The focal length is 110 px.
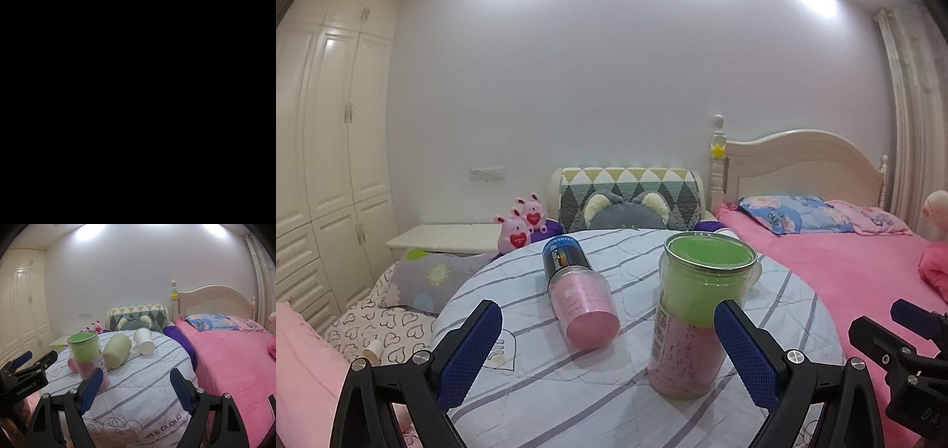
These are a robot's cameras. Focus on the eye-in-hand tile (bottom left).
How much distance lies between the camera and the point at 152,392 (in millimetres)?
204

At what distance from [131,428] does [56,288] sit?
6.943 ft

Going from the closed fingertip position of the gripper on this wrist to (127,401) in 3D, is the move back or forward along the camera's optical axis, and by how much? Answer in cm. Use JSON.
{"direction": "forward", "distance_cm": 5.8}

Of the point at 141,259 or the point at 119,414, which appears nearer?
the point at 119,414

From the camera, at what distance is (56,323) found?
62.50 inches

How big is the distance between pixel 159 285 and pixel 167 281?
0.121 meters

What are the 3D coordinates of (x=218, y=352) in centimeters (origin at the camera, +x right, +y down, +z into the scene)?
(53.8, 6.5, 54.0)

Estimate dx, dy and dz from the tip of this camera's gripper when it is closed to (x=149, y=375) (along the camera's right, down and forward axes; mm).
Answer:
(32, 46, 127)

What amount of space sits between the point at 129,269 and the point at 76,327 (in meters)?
1.222

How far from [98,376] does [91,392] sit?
0.021m

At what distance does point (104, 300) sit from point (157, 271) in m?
0.796

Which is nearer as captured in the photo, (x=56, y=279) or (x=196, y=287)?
(x=196, y=287)

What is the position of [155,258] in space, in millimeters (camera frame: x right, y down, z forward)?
(241, -1046, 1021)

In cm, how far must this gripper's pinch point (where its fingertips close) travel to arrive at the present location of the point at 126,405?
10.0

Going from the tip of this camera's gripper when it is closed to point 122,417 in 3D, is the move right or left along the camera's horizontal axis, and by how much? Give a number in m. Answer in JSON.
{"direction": "left", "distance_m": 0.026}

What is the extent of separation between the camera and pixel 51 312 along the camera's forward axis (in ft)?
4.946

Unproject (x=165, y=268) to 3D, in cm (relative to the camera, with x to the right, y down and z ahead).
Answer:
(37.2, -92.5, 106.0)

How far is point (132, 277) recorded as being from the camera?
1.167m

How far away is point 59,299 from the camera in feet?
4.533

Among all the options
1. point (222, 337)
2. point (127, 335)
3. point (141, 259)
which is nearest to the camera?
point (127, 335)

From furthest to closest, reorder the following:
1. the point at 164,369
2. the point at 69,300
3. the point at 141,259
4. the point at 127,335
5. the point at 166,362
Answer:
the point at 69,300 > the point at 141,259 > the point at 127,335 > the point at 166,362 > the point at 164,369

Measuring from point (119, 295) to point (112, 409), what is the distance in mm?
1354

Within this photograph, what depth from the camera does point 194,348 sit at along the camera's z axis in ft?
2.230

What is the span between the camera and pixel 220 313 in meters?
1.150

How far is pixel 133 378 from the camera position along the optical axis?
25.3 cm

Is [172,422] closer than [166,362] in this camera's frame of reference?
Yes

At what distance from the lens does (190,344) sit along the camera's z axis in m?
0.741
